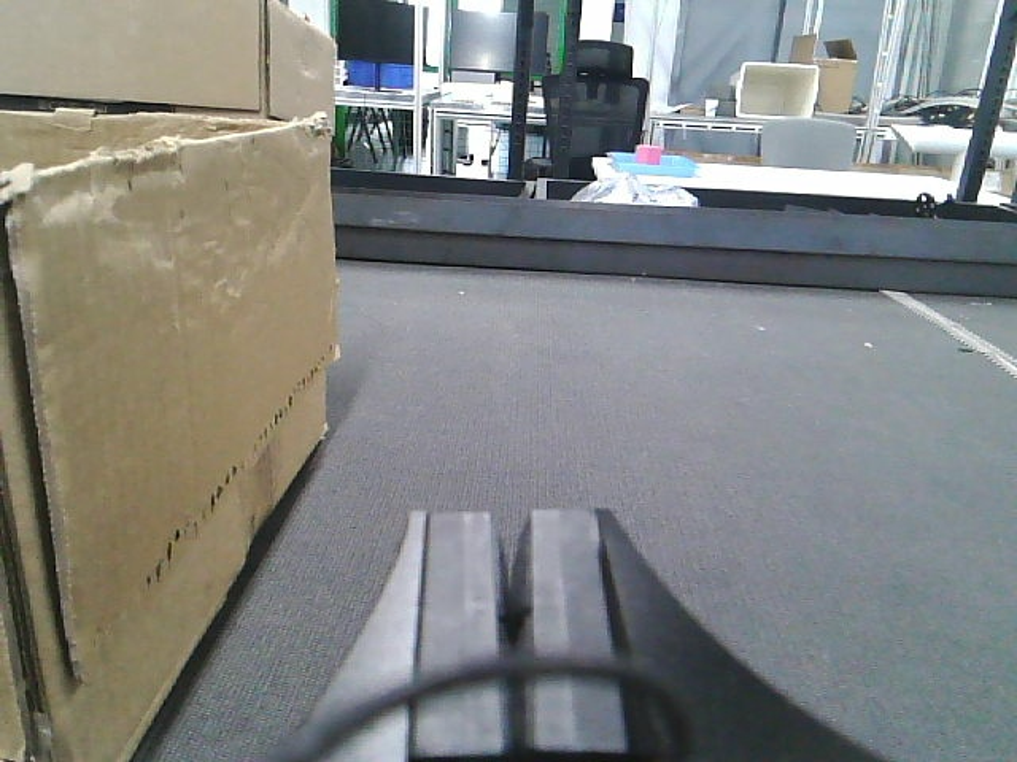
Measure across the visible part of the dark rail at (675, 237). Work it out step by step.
Real size: about 8.2 cm
Edges: (673, 278), (677, 208)
Apparent size = sqrt((677 - 673)^2 + (278 - 208)^2) = 70 px
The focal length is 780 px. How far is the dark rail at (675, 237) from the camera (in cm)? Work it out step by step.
Distance = focal length * real size / apparent size = 780 * 8.2 / 70 = 91.4 cm
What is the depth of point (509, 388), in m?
0.602
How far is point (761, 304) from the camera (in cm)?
85.6
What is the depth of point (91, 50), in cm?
90.4
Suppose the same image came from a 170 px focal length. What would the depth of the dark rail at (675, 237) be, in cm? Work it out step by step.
Distance = focal length * real size / apparent size = 170 * 8.2 / 70 = 19.9 cm
